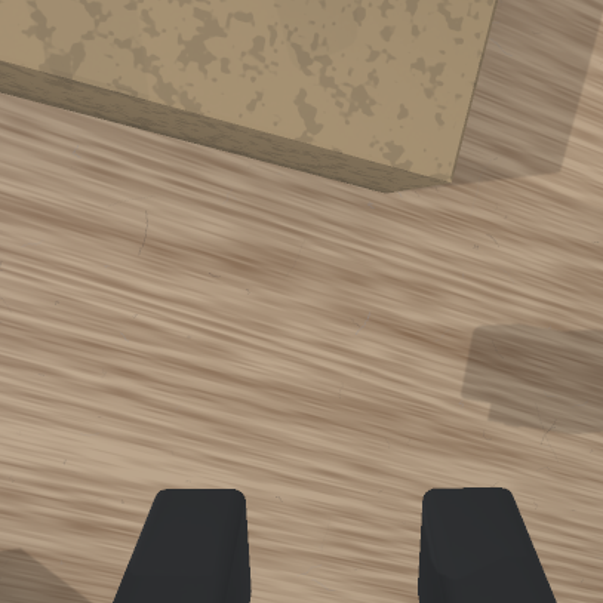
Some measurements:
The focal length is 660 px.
Judging from the image, how far is the spot at pixel (577, 280) from the spot at pixel (575, 354), in inches? A rough figure will do. Digits only.
=> 1
Find the distance between the spot at pixel (197, 362) and the camera. Measure in inches. A rough figure will do. Digits only.
=> 7
Which one's further back, the spot at pixel (14, 11) or the spot at pixel (577, 280)?
=> spot at pixel (577, 280)
